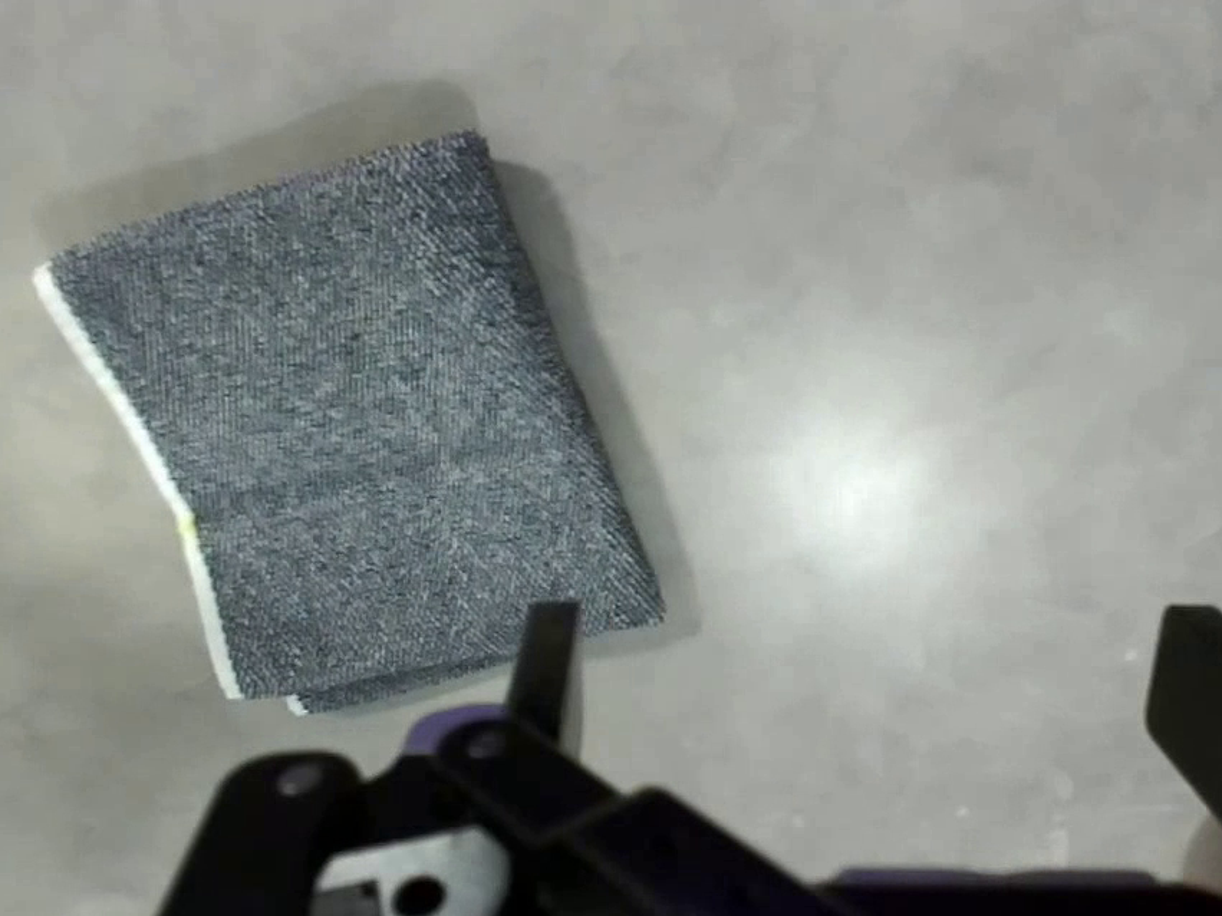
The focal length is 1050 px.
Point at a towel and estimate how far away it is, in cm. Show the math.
Location: (348, 431)
Opposite edges: (250, 188), (446, 682)
Size in the image = sqrt((446 - 250)^2 + (682 - 188)^2) = 531 px
Real size ≈ 25.3 cm
Distance from the camera = focal length * real size / size in the image = 1050 * 25.3 / 531 = 50.0 cm
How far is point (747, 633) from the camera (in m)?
0.566
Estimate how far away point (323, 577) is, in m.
0.506
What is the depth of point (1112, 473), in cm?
53.0
